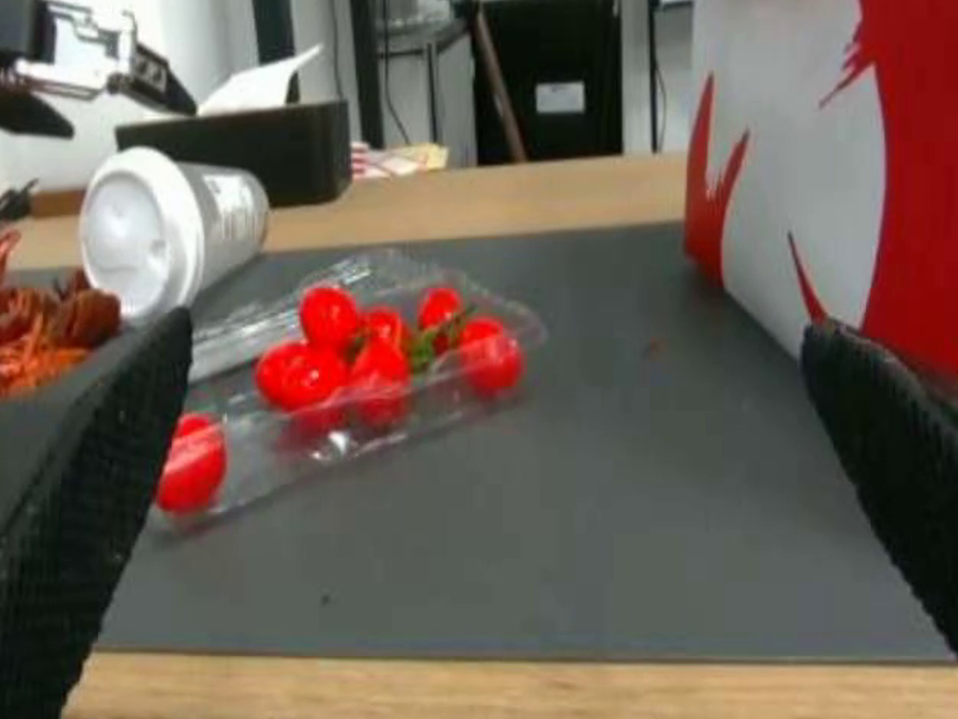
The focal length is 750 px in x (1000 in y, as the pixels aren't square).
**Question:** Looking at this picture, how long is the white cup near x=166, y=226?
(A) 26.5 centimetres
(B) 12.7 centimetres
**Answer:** (B) 12.7 centimetres

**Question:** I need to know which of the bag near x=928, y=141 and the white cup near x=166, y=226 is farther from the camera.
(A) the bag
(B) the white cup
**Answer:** (B) the white cup

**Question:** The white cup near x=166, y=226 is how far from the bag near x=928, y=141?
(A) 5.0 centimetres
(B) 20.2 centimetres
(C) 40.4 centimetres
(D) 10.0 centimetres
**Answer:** (C) 40.4 centimetres

